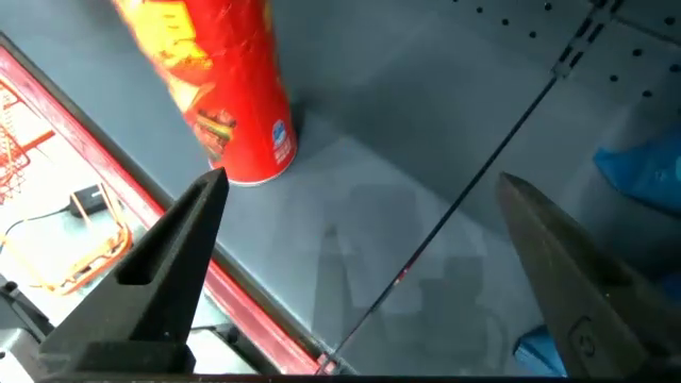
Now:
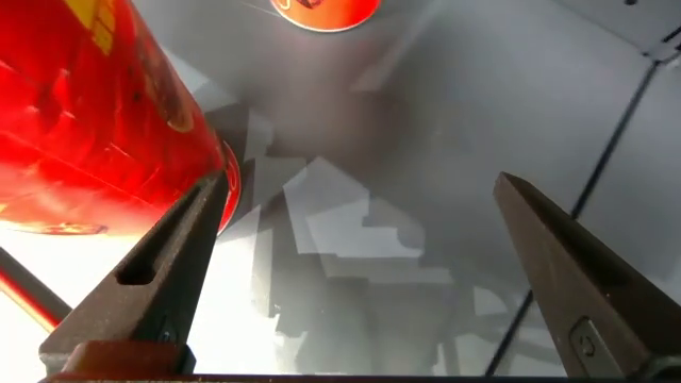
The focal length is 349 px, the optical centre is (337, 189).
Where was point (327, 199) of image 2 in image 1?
[325, 144]
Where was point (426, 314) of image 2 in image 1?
[384, 215]
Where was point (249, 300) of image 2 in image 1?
[268, 198]
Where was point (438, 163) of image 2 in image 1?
[403, 128]
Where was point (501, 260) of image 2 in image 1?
[441, 187]
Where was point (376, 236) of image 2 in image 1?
[355, 167]
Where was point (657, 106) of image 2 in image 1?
[565, 101]
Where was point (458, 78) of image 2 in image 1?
[423, 79]
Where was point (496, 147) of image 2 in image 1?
[445, 121]
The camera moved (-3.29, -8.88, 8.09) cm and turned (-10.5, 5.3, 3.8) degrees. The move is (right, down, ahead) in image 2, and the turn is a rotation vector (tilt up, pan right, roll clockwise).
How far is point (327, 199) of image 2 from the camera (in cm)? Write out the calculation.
In image 1: (325, 144)
Lens distortion: small
With the camera's turn undone = (325, 144) rotated by (10.5, -5.3, -3.8) degrees = (286, 78)
Shift in y = 78 - 199 = -121 px
Pixels from centre = 78 - 189 = -111 px
Depth = (focal length * move down - pixels from centre * move ahead) / shift = (349 * (-8.88) - (-111) * 8.09) / (-121) = (-3099.12 - (-897.99)) / (-121) = -2201.13 / (-121) = 18.2 cm
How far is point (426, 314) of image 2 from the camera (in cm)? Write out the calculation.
In image 1: (384, 215)
Lens distortion: small
With the camera's turn undone = (384, 215) rotated by (10.5, -5.3, -3.8) degrees = (351, 149)
Shift in y = 149 - 314 = -165 px
Pixels from centre = 149 - 189 = -40 px
Depth = (focal length * move down - pixels from centre * move ahead) / shift = (349 * (-8.88) - (-40) * 8.09) / (-165) = (-3099.12 - (-323.6)) / (-165) = -2775.52 / (-165) = 16.8 cm
